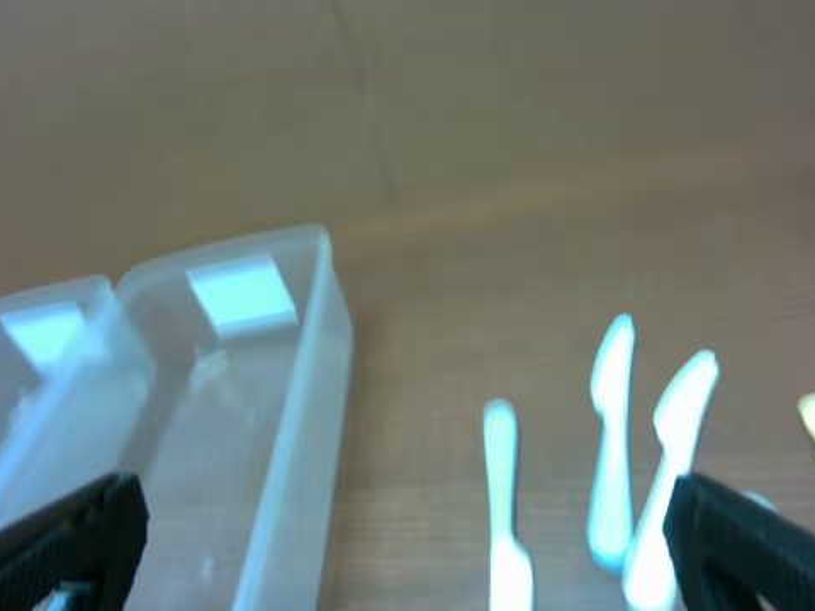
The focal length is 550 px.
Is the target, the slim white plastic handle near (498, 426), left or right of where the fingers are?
right
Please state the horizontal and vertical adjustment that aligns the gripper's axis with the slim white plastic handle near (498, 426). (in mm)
66mm to the right, 158mm down
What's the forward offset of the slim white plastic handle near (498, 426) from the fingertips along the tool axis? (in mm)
approx. 231mm
